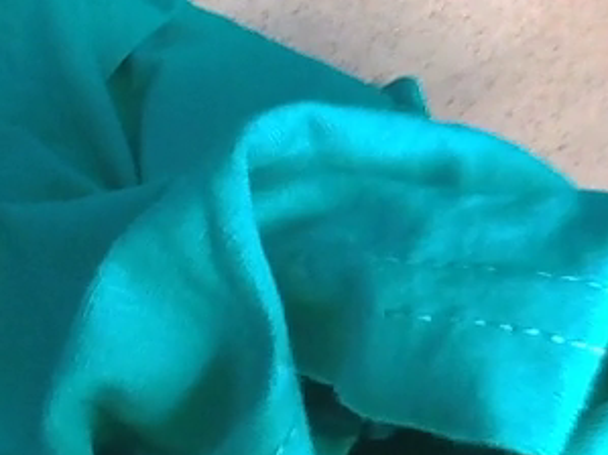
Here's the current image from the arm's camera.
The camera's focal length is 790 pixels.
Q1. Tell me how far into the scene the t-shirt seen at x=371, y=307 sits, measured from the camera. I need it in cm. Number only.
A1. 10.4

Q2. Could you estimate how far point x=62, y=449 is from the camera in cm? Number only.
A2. 9.6

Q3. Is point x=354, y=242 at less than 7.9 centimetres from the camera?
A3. no

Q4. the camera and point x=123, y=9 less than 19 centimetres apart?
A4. no

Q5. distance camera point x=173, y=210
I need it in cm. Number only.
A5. 9.9

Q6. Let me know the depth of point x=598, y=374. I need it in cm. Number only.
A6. 11.1

